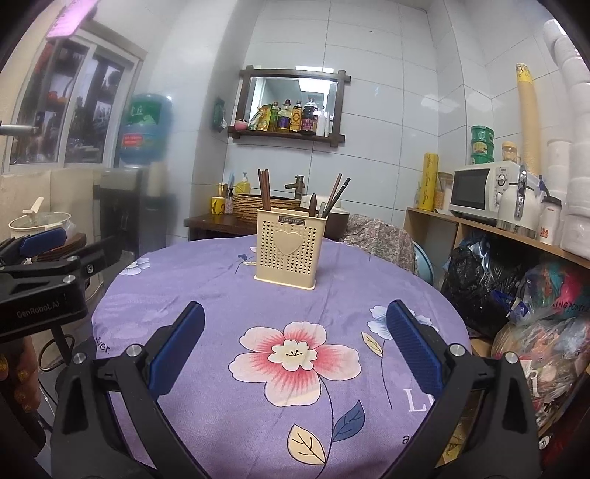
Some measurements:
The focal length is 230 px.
Measured from the camera, point x=457, y=304 is 643mm away.
Measured from the camera, the tablecloth at x=221, y=295 is 396mm away.
Measured from the camera, point x=399, y=252 is 1006mm away.
Measured from the camera, point x=356, y=334 is 327mm away.
Measured from the camera, point x=179, y=280 is 415mm away.
